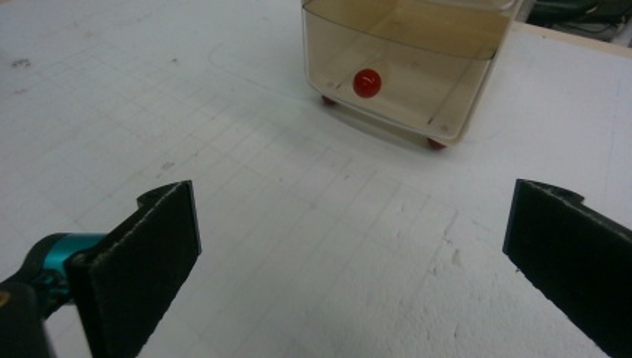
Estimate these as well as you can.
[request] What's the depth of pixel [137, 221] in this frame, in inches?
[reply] Around 2.7 in
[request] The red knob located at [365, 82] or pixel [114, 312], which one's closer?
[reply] Pixel [114, 312]
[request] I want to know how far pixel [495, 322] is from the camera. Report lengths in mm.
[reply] Around 158 mm
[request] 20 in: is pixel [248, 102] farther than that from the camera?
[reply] No
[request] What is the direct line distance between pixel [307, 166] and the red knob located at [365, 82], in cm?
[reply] Around 6.9 cm
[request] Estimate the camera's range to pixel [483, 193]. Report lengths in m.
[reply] Around 0.210 m
